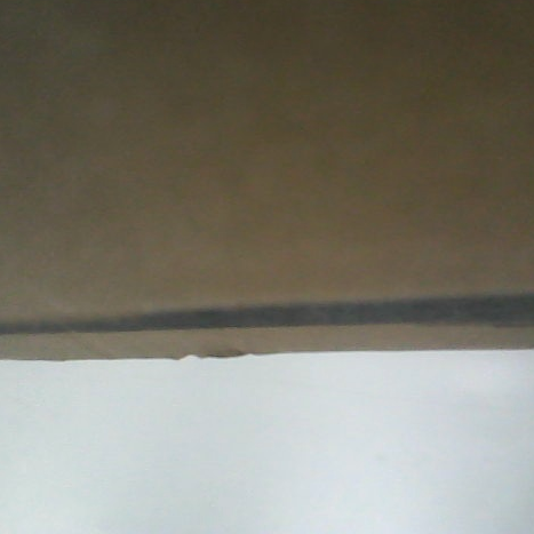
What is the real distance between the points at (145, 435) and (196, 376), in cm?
25.1
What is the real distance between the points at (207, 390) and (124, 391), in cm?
23.8
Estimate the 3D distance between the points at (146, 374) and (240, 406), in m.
0.340
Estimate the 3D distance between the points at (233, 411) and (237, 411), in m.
0.009
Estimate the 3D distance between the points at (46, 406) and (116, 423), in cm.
23.8
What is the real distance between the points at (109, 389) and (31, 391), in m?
0.206
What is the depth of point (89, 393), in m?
1.545
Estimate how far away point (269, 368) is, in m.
1.622
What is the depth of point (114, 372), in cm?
162.0
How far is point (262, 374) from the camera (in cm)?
160.0
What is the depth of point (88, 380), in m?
1.623
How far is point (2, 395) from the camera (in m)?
1.544
